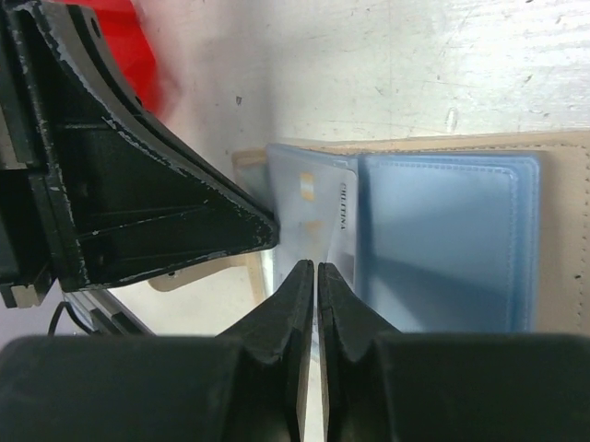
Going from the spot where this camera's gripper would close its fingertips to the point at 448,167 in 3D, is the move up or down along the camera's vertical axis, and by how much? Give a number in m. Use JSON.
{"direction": "up", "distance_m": 0.034}

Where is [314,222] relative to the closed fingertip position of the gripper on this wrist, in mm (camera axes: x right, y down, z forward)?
(1, -17, 18)

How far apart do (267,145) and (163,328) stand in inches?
10.43

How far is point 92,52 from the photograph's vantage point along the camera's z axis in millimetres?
150

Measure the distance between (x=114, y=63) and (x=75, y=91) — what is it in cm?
3.5

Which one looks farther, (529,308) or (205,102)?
(205,102)

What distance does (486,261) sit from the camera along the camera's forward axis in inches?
4.42

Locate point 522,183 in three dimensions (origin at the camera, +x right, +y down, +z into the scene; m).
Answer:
(0.059, -0.010, 0.099)

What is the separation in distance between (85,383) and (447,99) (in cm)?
11.9

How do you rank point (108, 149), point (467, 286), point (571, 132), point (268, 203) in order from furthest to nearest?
point (268, 203)
point (108, 149)
point (467, 286)
point (571, 132)

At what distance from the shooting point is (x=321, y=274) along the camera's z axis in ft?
0.418

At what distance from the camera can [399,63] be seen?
5.09 inches

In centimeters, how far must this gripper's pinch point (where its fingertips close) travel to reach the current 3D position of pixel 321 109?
6.4

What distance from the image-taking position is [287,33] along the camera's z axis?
0.538ft

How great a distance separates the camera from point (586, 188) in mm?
98

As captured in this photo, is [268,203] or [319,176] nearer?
[319,176]

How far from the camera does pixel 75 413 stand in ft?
0.101

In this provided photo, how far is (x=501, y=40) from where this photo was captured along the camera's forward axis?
104 millimetres

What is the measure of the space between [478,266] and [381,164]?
0.046 metres

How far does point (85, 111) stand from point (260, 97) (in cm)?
7.5

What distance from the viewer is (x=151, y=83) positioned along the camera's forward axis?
26.3 cm

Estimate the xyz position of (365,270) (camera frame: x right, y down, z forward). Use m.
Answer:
(0.028, 0.019, 0.154)

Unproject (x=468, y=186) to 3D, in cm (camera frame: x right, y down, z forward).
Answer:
(5.0, -1.0, 11.1)

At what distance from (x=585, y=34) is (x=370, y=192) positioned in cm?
7.6

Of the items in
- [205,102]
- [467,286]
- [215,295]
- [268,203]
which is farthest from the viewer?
[215,295]

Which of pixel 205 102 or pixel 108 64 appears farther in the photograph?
pixel 205 102

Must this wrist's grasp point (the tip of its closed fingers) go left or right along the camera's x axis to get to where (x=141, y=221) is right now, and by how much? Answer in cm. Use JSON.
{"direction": "left", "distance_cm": 6.9}
